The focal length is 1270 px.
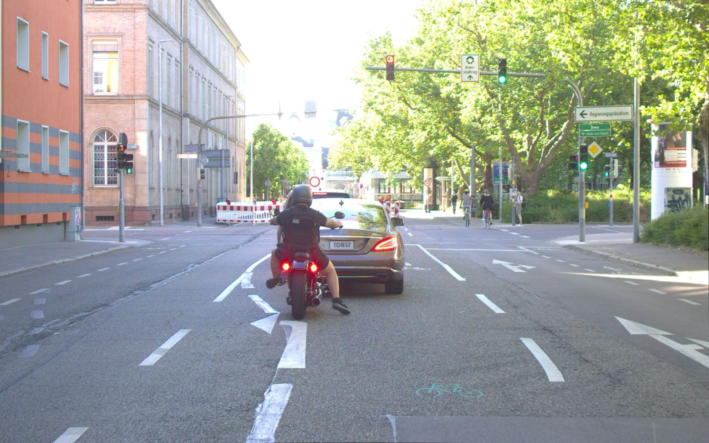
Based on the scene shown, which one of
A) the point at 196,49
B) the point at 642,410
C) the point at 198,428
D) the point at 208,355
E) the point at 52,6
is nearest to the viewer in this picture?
the point at 198,428

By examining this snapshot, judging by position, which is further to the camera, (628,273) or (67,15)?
(67,15)

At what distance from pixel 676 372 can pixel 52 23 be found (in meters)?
28.6

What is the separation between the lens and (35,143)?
35.1 m

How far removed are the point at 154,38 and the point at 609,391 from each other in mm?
50891

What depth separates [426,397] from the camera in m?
9.62

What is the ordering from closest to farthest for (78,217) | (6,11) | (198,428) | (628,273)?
(198,428) → (628,273) → (6,11) → (78,217)

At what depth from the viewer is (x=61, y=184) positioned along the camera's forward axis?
37.4 metres

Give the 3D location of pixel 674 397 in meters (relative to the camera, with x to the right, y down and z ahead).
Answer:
(2.48, 1.38, 9.74)

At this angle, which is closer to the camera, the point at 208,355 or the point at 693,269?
the point at 208,355

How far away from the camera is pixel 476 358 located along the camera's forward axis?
39.1 feet

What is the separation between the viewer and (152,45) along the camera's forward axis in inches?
2310

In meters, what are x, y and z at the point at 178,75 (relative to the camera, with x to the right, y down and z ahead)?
(-8.98, -7.25, 65.45)

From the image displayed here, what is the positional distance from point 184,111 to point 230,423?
5980 cm

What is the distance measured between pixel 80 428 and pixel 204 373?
8.63ft

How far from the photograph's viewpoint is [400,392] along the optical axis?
9.80m

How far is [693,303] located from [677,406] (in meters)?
9.61

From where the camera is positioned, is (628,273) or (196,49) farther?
(196,49)

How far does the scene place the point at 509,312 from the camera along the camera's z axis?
16530 millimetres

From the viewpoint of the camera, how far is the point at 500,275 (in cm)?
2396

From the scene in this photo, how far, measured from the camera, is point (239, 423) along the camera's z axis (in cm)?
840

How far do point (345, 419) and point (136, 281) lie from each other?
1460 cm

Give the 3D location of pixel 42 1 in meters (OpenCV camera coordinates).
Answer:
(-8.61, -5.96, 35.16)
